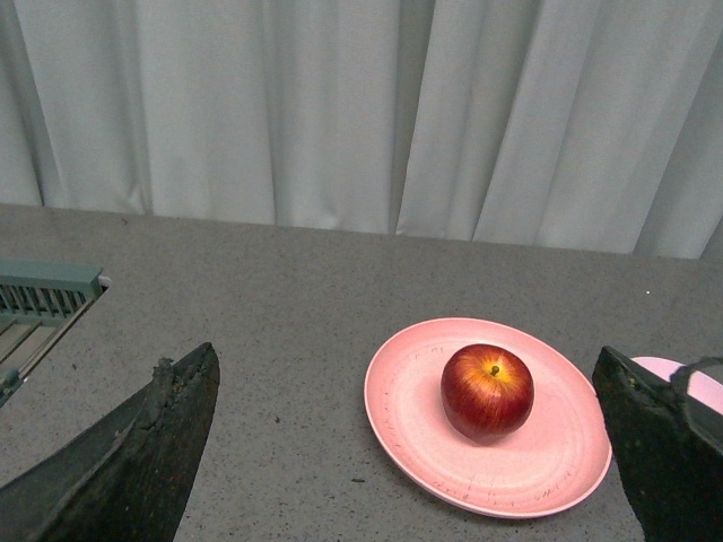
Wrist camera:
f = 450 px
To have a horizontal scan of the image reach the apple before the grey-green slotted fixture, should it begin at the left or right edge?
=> Right.
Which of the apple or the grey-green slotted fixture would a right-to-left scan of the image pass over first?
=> The apple.
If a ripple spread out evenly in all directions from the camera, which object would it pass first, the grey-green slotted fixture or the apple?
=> The apple.
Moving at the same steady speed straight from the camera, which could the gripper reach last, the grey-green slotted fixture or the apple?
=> The grey-green slotted fixture.
